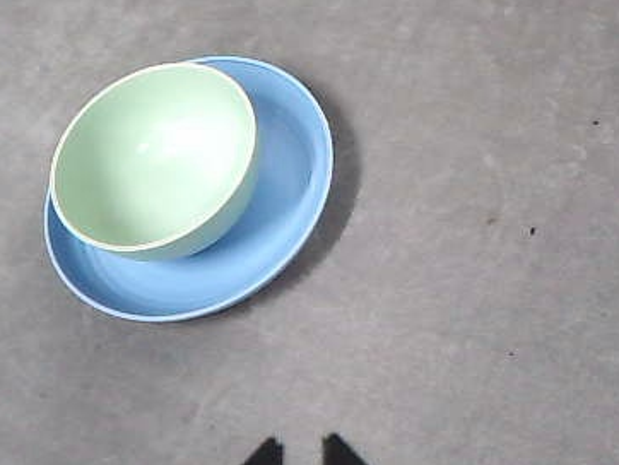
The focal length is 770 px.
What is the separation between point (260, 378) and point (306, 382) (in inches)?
1.12

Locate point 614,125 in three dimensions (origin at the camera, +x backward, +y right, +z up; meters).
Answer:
(-0.468, 0.182, 0.063)

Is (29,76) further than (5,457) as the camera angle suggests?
Yes

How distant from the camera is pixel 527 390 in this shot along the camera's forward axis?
0.40 m

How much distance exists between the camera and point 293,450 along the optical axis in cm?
41.9

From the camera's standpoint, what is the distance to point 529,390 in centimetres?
40.4

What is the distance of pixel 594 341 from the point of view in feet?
1.34

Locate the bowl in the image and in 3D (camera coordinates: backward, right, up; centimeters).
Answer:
(154, 158), at (-52.4, -10.5, 5.0)

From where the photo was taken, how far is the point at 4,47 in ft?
2.12

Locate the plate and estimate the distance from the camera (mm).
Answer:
[289, 197], 491 mm

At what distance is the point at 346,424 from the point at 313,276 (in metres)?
0.10

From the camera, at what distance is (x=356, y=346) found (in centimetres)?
43.9

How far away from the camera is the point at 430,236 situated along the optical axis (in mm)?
461

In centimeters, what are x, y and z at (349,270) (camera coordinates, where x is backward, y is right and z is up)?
(-46.4, 2.4, -2.3)

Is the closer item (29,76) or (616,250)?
(616,250)

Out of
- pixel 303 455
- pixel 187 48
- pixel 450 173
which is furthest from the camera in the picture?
pixel 187 48

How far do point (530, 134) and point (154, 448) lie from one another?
0.966ft

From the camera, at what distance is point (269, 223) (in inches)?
18.99

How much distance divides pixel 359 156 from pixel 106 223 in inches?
6.61
